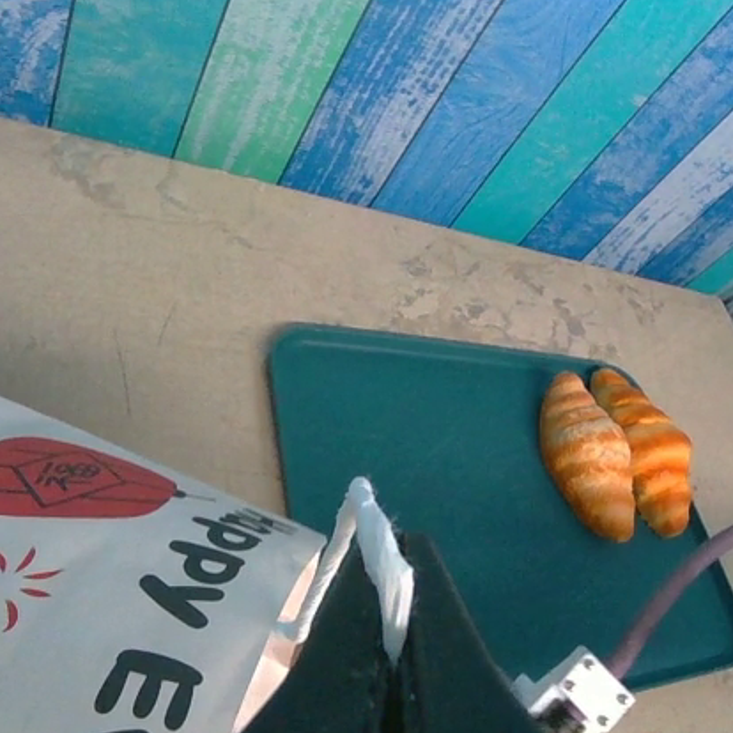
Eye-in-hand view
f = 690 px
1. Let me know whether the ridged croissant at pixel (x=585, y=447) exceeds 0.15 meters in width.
no
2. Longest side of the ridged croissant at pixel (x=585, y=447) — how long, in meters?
approximately 0.124 meters
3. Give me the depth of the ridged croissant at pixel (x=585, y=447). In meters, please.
approximately 0.527 meters
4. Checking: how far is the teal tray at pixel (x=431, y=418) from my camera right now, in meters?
approximately 0.520 meters
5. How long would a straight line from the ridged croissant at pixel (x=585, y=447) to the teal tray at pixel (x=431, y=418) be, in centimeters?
approximately 12.0 centimeters
